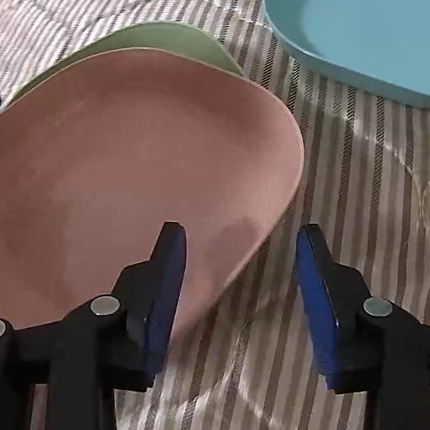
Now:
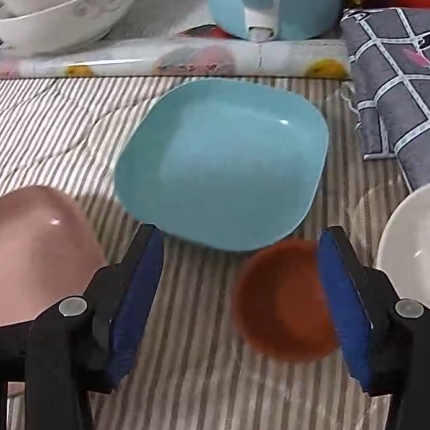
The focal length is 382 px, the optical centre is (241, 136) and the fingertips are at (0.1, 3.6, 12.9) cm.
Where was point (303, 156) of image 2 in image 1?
out of view
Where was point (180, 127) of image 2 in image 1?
out of view
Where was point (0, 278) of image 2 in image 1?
[88, 157]
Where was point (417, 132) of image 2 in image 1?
out of view
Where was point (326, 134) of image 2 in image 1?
out of view
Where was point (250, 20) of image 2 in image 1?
out of view
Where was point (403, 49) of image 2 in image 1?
out of view
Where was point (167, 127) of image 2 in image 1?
out of view
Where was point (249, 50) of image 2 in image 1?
out of view
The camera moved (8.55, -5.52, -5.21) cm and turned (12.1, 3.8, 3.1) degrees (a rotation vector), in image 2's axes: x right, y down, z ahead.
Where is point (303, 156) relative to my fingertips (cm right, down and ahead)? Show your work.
Same point in image 1: out of view, so can't triangulate
Estimated depth ≈ 28.1 cm
Right of the camera = (x - centre x) × depth / focal length = (303 - 241) × 28.1 / 382 = 4.6 cm
Down from the camera = (y - centre y) × depth / focal length = (156 - 136) × 28.1 / 382 = 1.5 cm
From the fingertips = (right, down, depth) - fingertips = (4.6, 1.5, 28.1) - (0.1, 3.6, 12.9) = (4.5, -2.1, 15.2) cm
Would the fingertips close on that exact spot? no
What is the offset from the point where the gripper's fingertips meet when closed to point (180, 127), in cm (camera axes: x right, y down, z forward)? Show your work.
Same point in image 1: out of view, so can't triangulate
Estimated depth ≈ 31.4 cm
Right of the camera = (x - centre x) × depth / focal length = (180 - 241) × 31.4 / 382 = -5.0 cm
Down from the camera = (y - centre y) × depth / focal length = (127 - 136) × 31.4 / 382 = -0.7 cm
From the fingertips = (right, down, depth) - fingertips = (-5.0, -0.7, 31.4) - (0.1, 3.6, 12.9) = (-5.1, -4.3, 18.5) cm
Would the fingertips close on that exact spot? no
